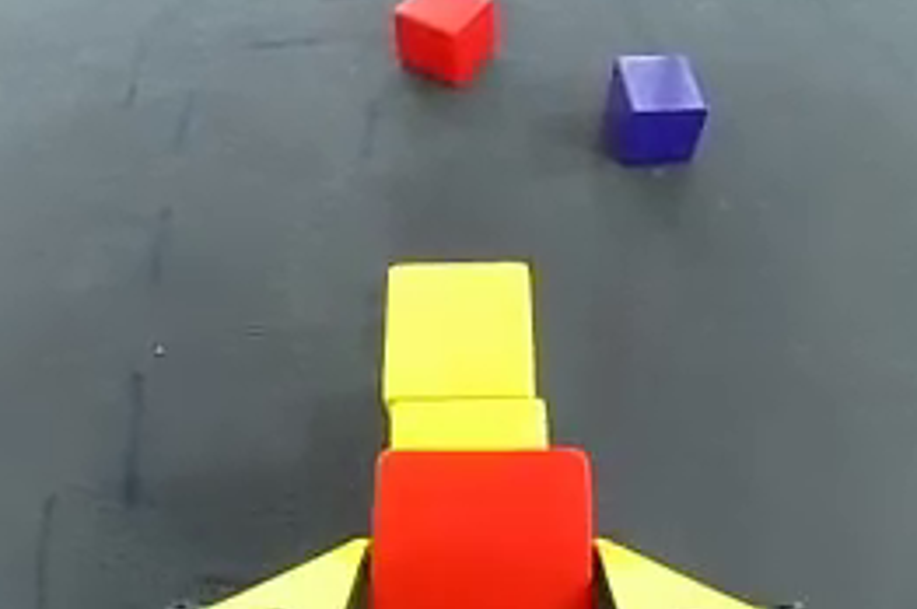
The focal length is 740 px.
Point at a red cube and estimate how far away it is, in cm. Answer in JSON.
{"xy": [449, 26], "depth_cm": 28.6}
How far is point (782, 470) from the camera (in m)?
0.222
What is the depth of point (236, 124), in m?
0.301
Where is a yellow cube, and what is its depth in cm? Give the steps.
Pixel: (456, 316)
Edge pixels: (386, 334), (533, 334)
Size in pixels = 533 - 386 = 147 px
Physical size ≈ 3.0 cm
Depth = focal length × physical size / size in pixels = 740 × 3.0 / 147 = 15.1 cm
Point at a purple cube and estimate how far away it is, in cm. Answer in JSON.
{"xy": [659, 113], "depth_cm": 26.2}
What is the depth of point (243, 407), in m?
0.236
